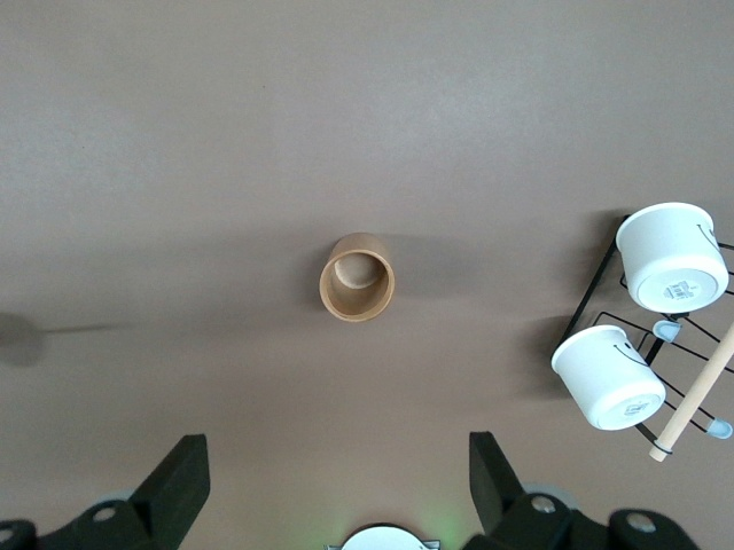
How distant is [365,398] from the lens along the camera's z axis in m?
0.642

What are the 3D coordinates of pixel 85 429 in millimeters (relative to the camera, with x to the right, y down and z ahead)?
(-425, 228, 658)

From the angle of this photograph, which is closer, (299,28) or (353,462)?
(299,28)

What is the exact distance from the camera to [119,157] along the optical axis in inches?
22.04

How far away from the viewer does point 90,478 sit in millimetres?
680

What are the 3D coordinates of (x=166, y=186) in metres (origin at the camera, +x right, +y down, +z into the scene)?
(-0.261, -0.117, 0.568)

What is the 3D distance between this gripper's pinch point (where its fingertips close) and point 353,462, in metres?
0.552

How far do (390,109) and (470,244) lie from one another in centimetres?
20.0

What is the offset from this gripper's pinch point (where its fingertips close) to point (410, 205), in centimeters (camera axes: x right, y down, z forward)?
(6.3, -15.2, 40.9)

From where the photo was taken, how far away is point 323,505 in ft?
2.263

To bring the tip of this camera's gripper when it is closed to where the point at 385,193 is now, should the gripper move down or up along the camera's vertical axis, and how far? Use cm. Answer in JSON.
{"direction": "up", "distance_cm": 16.7}

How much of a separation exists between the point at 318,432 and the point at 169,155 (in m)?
0.436

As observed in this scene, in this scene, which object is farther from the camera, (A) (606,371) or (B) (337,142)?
(B) (337,142)

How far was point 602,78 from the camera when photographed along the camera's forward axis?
0.531 metres

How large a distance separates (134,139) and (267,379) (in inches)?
14.31

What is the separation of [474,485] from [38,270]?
0.669 m

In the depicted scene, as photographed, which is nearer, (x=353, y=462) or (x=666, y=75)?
(x=666, y=75)

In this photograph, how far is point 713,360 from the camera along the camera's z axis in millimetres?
455

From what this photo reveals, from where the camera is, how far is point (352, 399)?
2.109 feet

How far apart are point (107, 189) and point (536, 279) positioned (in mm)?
576

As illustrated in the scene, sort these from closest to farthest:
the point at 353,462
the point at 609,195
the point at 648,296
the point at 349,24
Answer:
1. the point at 648,296
2. the point at 349,24
3. the point at 609,195
4. the point at 353,462

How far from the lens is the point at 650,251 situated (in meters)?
0.457

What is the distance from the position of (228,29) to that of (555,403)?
660 millimetres

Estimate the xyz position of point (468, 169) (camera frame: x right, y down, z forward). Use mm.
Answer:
(125, -136, 560)

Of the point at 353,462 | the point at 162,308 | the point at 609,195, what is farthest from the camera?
the point at 353,462

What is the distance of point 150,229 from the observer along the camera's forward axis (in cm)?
58.3

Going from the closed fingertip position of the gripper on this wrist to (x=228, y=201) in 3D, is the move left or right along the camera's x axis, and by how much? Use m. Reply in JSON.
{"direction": "left", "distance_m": 0.171}
